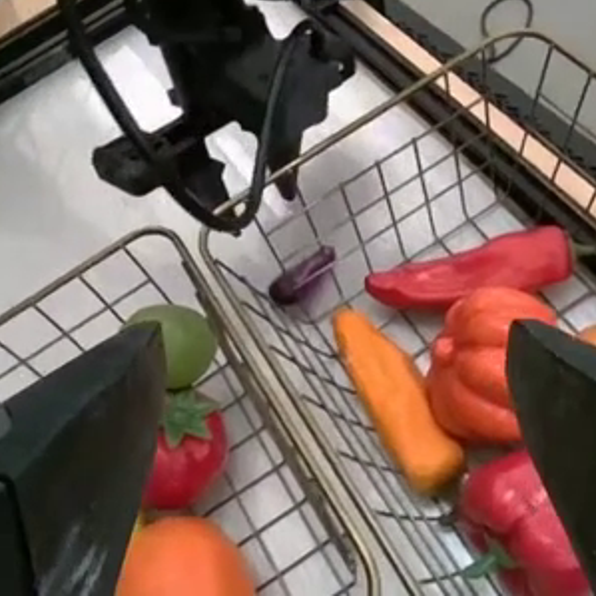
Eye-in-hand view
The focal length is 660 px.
Q: Report the depth value at the red pepper seen at <523, 260>. Give it in cm.
A: 38.2 cm
Q: width of the carrot seen at <425, 453>? Give it in cm.
A: 3.4 cm
Q: Tell me the actual length of the carrot seen at <425, 453>. Give it in cm.
A: 11.7 cm
